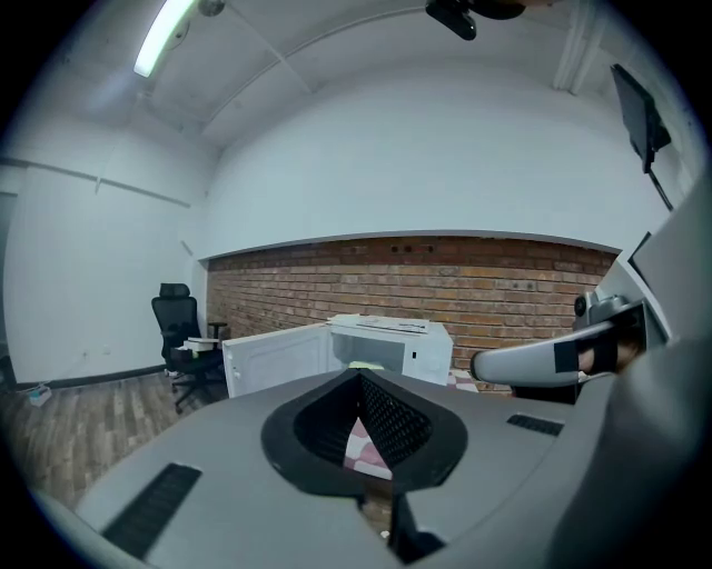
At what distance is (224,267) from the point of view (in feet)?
5.30

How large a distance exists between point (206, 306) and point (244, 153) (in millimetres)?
1971

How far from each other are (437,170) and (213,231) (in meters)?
2.20

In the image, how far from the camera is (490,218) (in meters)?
0.60

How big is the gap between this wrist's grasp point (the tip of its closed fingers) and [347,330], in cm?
49.5

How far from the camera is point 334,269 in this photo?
1.05m

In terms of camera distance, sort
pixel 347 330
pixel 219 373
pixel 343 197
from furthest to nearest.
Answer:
pixel 219 373 → pixel 343 197 → pixel 347 330

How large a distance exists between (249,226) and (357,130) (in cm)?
109.0

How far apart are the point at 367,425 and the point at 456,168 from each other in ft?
3.28

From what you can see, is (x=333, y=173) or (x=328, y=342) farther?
(x=333, y=173)

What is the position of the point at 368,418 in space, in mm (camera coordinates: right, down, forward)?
(8, 82, 89)

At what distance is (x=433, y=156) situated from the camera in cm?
69.3

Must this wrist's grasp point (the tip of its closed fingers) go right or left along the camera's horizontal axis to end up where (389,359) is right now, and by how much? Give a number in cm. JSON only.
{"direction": "right", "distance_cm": 15.4}

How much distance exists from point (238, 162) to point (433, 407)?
246.2cm

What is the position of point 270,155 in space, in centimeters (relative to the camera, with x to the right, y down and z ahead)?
(-77.1, -119.5, 119.9)

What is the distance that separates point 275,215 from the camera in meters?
1.10

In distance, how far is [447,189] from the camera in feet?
2.20

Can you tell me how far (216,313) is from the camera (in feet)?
5.47

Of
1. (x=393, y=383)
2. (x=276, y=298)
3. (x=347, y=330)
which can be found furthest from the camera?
(x=276, y=298)

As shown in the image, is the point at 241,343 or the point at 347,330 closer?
the point at 241,343

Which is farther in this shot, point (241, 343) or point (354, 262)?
point (354, 262)

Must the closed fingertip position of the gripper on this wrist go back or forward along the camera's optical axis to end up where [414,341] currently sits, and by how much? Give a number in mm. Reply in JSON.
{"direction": "forward", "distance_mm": 390}

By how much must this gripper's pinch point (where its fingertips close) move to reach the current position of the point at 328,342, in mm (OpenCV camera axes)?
(-113, 164, 512)

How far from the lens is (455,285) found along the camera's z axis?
0.78 meters

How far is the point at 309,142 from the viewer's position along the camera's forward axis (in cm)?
102.0

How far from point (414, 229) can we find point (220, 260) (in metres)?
2.08

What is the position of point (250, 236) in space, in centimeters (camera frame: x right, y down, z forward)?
(-84.9, -40.8, 120.2)
